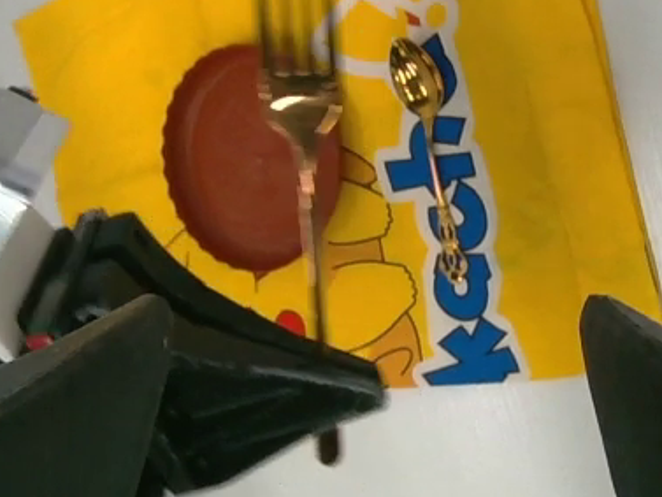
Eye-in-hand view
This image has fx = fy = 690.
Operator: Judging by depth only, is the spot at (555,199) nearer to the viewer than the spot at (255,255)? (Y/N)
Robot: Y
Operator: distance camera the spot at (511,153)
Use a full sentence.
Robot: The estimated depth of the spot at (511,153) from the camera is 41.8 cm.
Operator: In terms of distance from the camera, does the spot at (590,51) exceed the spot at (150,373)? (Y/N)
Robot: Y
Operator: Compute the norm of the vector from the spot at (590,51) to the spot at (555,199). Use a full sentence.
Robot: A straight line from the spot at (590,51) to the spot at (555,199) would be 8.9 cm long.
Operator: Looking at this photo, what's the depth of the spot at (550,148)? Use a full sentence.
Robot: As far as I can tell, the spot at (550,148) is 40.2 cm from the camera.
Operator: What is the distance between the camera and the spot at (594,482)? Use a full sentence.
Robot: From the viewpoint of this photo, the spot at (594,482) is 43.4 cm away.
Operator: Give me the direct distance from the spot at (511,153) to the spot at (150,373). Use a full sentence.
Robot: A string stretched from the spot at (511,153) to the spot at (150,373) would measure 32.6 cm.
